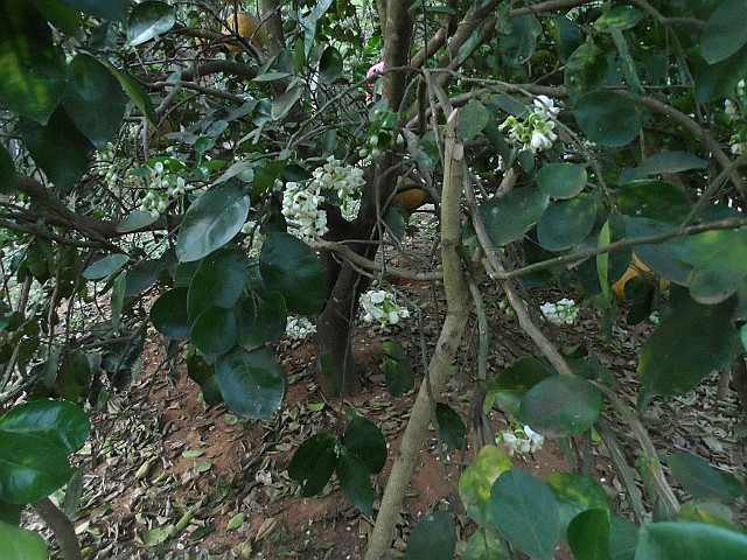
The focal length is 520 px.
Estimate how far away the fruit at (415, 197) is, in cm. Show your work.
Edge pixels: (399, 180), (430, 202)
Real size ~ 14.0 cm
Apparent size = sqrt((430 - 399)**2 + (202 - 180)**2) = 38 px
Distance = focal length * real size / apparent size = 520 * 14.0 / 38 = 191.6 cm
